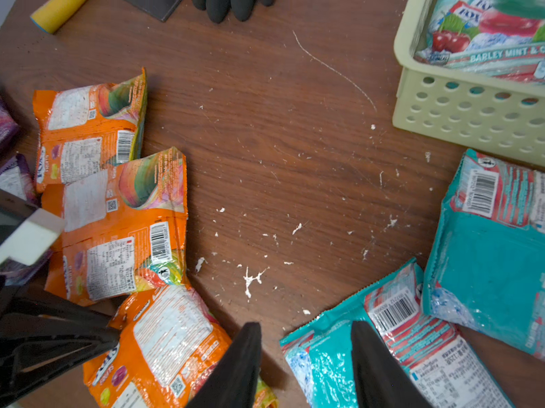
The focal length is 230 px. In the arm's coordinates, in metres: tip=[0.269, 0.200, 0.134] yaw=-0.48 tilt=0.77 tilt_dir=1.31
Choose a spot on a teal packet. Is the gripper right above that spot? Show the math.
Teal packet: at (518, 278)
Spot straight below the gripper: (322, 304)
Offset right in the image ≈ 0.139 m
Offset up in the image ≈ 0.023 m
Image right, in the arm's axes = (cos(yaw), sin(yaw)) = (cos(-0.48), sin(-0.48)) = (0.887, -0.462)
Image up, in the arm's axes = (-sin(yaw), cos(yaw)) = (0.462, 0.887)
Move = offset right × image right + offset up × image up = 0.139 × (0.887, -0.462) + 0.023 × (0.462, 0.887) = (0.134, -0.044) m
Goal = tip + move = (0.269, 0.200) + (0.134, -0.044) = (0.403, 0.156) m
Length of the move = √(0.134² + (-0.044)²) = 0.141 m
Lined up (within 0.02 m)? 0.141 ≥ 0.02, so no
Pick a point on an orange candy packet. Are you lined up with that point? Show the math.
Orange candy packet: at (91, 119)
Spot straight below the gripper: (322, 304)
Offset right in the image ≈ -0.292 m
Offset up in the image ≈ 0.201 m
Image right, in the arm's axes = (cos(yaw), sin(yaw)) = (cos(-0.48), sin(-0.48)) = (0.887, -0.462)
Image up, in the arm's axes = (-sin(yaw), cos(yaw)) = (0.462, 0.887)
Move = offset right × image right + offset up × image up = -0.292 × (0.887, -0.462) + 0.201 × (0.462, 0.887) = (-0.166, 0.313) m
Goal = tip + move = (0.269, 0.200) + (-0.166, 0.313) = (0.103, 0.513) m
Length of the move = √((-0.166)² + 0.313²) = 0.354 m
Lined up (within 0.02 m)? 0.354 ≥ 0.02, so no
